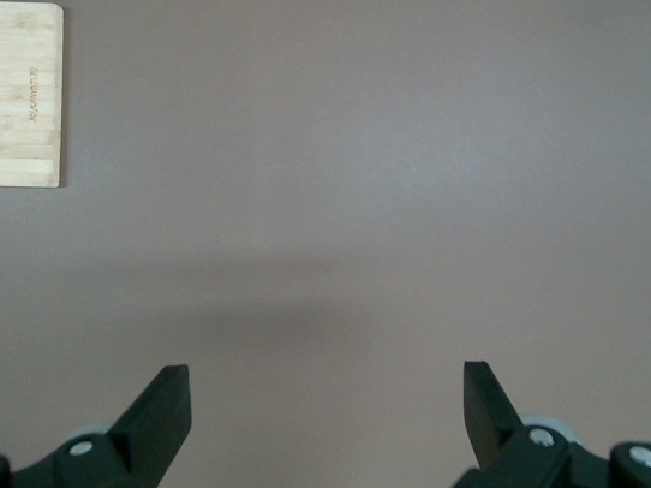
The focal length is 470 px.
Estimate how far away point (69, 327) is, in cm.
62.2
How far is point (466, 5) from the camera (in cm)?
61.1
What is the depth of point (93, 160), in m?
0.617
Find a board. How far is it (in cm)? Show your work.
Position in the image: (15, 36)
Edges: (17, 3), (17, 185)
Span in pixels = 185 - 3 = 182 px
Actual span ~ 23.9 cm
Depth = focal length * actual span / span in pixels = 470 * 23.9 / 182 = 61.7 cm
